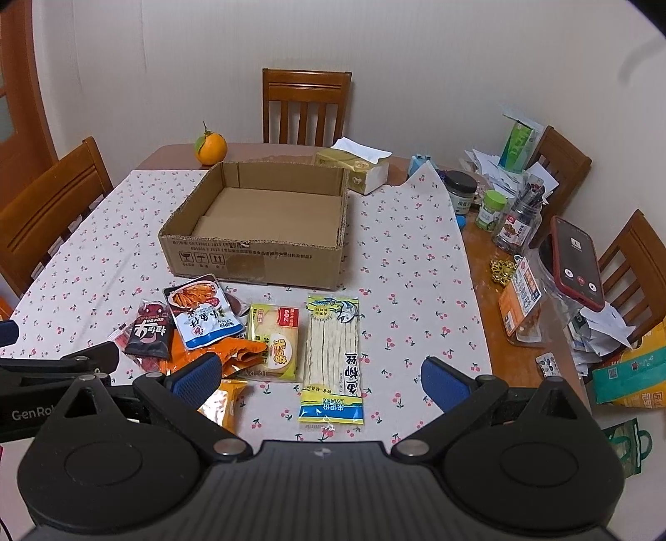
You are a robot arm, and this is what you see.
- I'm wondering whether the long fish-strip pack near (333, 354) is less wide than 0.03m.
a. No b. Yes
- a. No
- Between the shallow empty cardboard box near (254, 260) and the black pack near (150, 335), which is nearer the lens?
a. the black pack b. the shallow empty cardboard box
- a. the black pack
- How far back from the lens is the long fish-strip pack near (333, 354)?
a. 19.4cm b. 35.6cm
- b. 35.6cm
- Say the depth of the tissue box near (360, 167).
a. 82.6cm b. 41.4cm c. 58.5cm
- c. 58.5cm
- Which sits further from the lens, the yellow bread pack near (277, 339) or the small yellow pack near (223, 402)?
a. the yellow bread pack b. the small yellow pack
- a. the yellow bread pack
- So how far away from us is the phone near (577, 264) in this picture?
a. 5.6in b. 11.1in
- b. 11.1in
